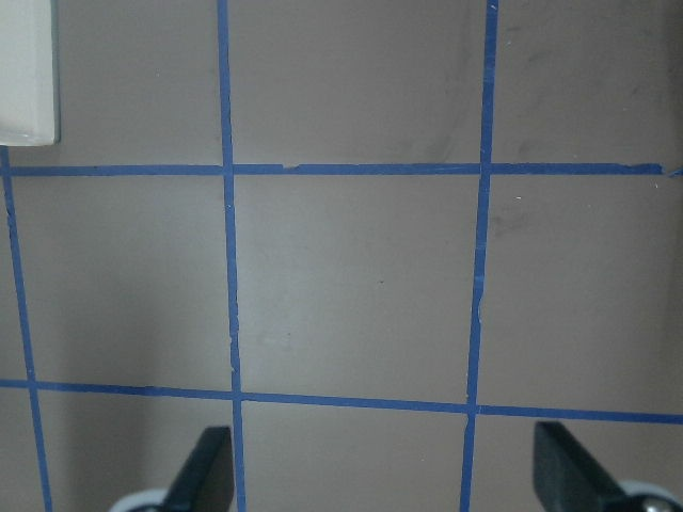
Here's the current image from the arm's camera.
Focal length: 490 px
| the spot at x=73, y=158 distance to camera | 0.499 metres |
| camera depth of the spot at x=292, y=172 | 0.475 metres |
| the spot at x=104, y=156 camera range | 0.495 metres |
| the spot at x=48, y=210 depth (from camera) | 0.514 metres |
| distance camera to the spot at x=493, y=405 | 0.497 metres |
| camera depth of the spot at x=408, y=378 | 0.502 metres |
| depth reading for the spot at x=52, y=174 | 0.505 metres |
